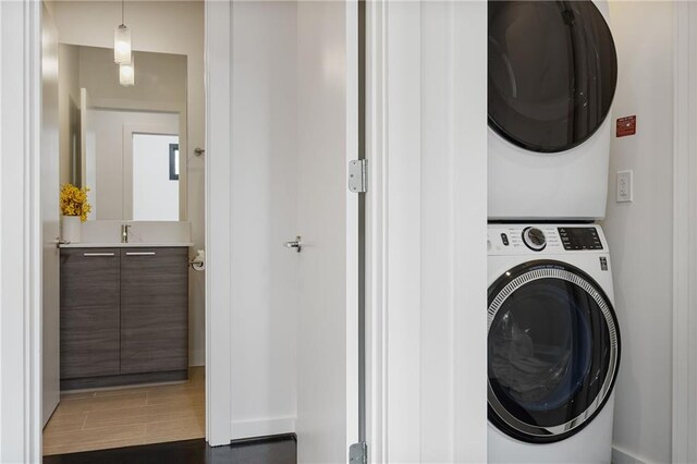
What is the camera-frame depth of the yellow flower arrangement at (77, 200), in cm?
338.3
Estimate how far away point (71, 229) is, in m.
3.36
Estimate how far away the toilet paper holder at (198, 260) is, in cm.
338.9
